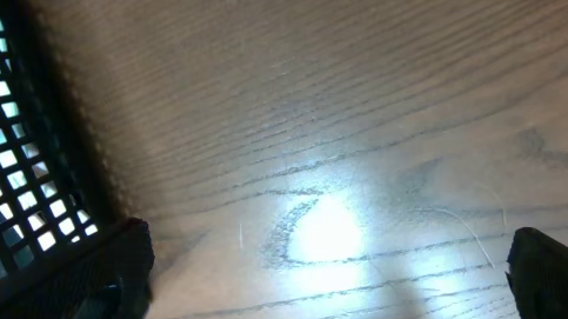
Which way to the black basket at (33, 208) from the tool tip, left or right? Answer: To line up with the black basket, the gripper must shift left.
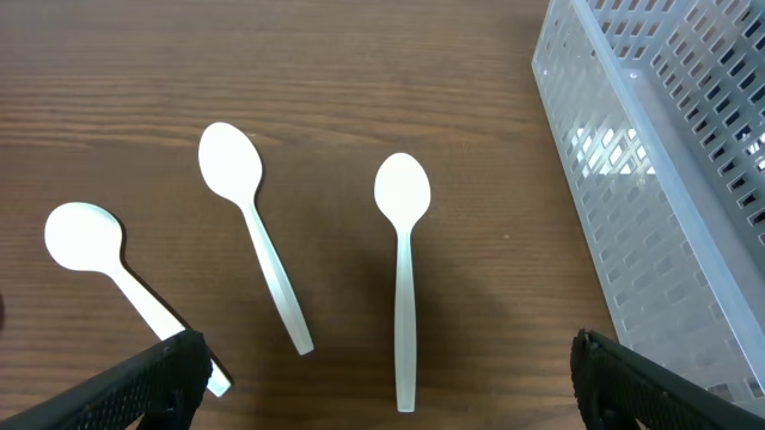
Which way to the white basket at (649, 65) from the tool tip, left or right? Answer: To line up with the white basket, the gripper must shift right.
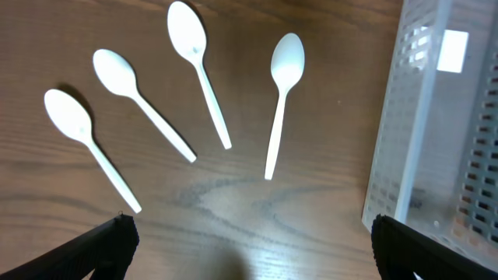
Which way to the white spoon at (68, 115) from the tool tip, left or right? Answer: To line up with the white spoon at (68, 115), the gripper must shift left.
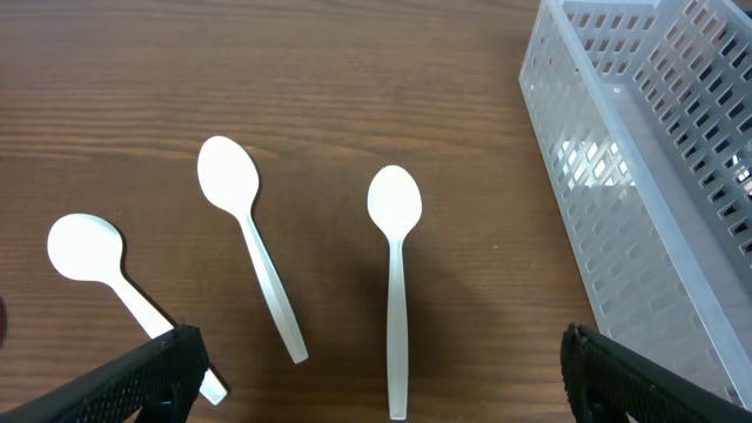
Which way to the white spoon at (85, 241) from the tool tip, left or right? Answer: To line up with the white spoon at (85, 241), the gripper must shift left.
